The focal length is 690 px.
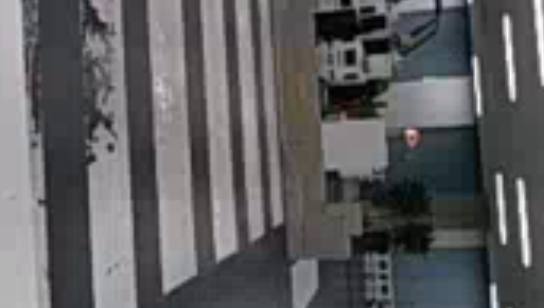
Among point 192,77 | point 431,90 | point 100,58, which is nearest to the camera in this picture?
point 100,58

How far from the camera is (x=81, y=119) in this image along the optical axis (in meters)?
2.399

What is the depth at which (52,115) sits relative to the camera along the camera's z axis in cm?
218.2

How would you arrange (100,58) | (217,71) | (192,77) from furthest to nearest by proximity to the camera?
(217,71) → (192,77) → (100,58)

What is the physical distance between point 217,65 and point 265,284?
1931 mm

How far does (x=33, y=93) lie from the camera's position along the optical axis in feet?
6.797

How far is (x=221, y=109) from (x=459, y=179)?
9.703 meters

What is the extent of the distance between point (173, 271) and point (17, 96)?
283.3cm

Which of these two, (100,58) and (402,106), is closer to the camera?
(100,58)

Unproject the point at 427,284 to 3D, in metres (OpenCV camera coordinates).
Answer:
(2.779, 2.397, 13.672)

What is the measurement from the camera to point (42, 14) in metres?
2.160

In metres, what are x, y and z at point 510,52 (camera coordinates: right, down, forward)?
(3.280, -1.457, 10.461)

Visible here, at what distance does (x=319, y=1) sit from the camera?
9.333m

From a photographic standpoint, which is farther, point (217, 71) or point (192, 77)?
point (217, 71)

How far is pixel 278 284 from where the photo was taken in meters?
6.022

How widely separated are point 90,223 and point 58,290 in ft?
1.071

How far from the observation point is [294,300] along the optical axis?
22.522 ft

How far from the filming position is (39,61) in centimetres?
211.5

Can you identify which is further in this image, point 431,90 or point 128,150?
point 431,90

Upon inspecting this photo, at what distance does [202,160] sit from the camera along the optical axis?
3913 mm

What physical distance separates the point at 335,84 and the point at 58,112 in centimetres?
778.6

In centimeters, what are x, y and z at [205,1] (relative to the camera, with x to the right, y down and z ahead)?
(-41.4, -93.0, 416.8)

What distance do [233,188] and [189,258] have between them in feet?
3.638
